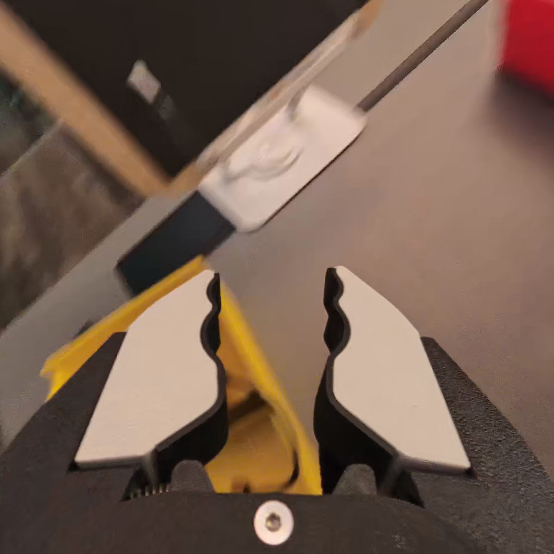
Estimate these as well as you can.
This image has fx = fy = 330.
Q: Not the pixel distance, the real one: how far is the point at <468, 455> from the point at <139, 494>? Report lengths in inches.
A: Around 2.5 in.
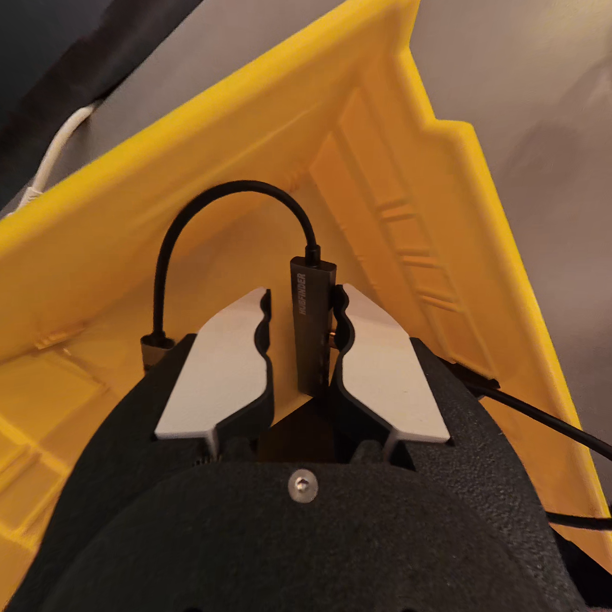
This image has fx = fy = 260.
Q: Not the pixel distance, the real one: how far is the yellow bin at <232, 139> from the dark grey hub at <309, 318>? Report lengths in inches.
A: Around 3.4 in.
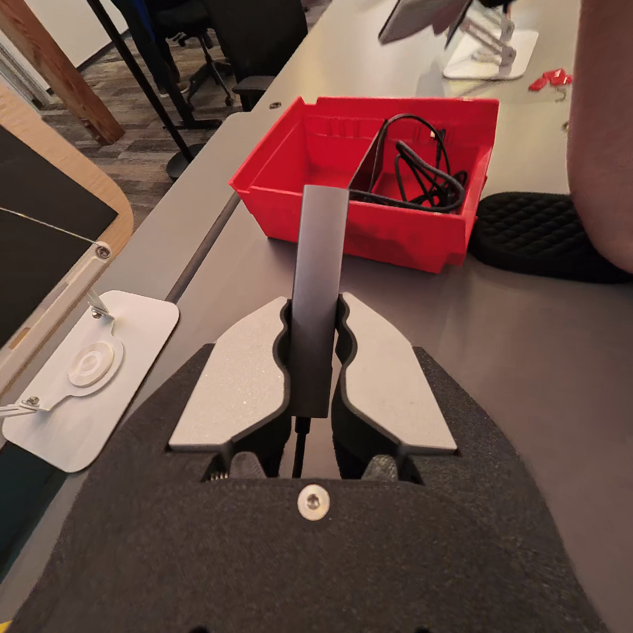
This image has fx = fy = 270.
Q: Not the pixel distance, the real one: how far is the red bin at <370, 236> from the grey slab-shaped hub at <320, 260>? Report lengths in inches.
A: Around 8.7 in.
